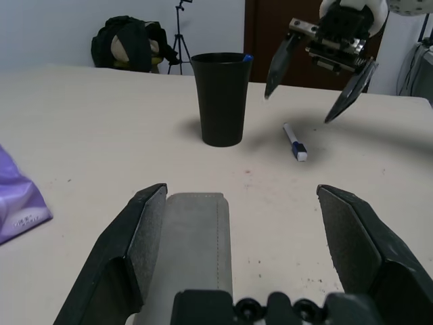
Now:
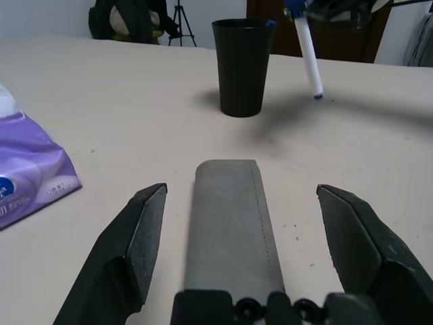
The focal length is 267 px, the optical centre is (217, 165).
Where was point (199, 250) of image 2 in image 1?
[151, 291]
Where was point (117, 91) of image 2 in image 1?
[104, 119]
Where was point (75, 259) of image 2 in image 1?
[29, 297]
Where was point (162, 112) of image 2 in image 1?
[144, 141]
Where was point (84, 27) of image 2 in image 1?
[86, 56]
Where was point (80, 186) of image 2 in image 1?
[50, 217]
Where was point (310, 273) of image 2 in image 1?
hidden
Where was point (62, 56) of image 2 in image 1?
[58, 84]
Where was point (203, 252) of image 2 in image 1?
[154, 293]
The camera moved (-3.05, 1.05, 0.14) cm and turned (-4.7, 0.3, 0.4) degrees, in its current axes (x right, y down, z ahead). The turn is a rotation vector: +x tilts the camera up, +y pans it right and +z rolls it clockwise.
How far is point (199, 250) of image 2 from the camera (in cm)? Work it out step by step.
Same point in image 1: (151, 291)
Lens distortion: small
Corrected for the turn = (151, 291) rotated by (4.7, -0.3, -0.4) degrees = (153, 266)
Shift in x = 153 − 199 = -46 px
Pixels from centre = 153 − 217 = -64 px
Depth = (focal length × move right − pixels from centre × move ahead) ÷ shift = (267 × (-3.05) − (-64) × 0.14) ÷ (-46) = (-814.35 − (-8.96)) ÷ (-46) = -805.39 ÷ (-46) = 17.5 cm
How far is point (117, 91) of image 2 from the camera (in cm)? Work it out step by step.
Same point in image 1: (104, 119)
Lens distortion: small
Corrected for the turn = (104, 119) rotated by (4.7, -0.3, -0.4) degrees = (100, 97)
Shift in x = 100 − 117 = -17 px
Pixels from centre = 100 − 217 = -117 px
Depth = (focal length × move right − pixels from centre × move ahead) ÷ shift = (267 × (-3.05) − (-117) × 0.14) ÷ (-17) = (-814.35 − (-16.38)) ÷ (-17) = -797.97 ÷ (-17) = 46.9 cm
